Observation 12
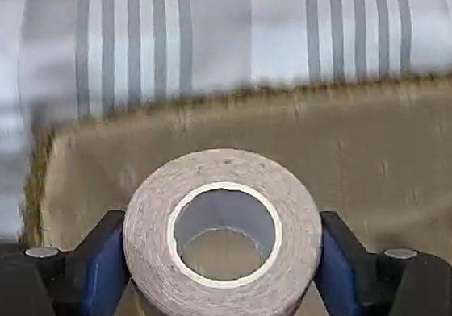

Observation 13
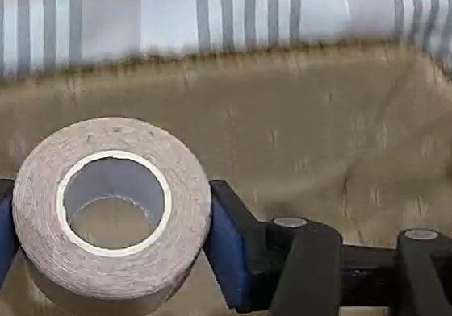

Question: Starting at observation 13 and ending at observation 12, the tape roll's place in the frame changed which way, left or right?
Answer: right

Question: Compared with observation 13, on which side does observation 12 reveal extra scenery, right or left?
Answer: left

